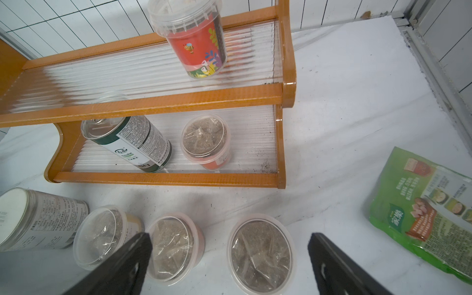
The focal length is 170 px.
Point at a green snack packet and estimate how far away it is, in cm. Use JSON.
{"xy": [421, 204], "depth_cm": 23.5}
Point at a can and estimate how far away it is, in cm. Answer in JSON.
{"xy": [41, 218], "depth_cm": 25.5}
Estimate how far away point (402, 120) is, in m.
0.35
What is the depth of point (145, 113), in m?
0.21
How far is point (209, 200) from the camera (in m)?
0.31
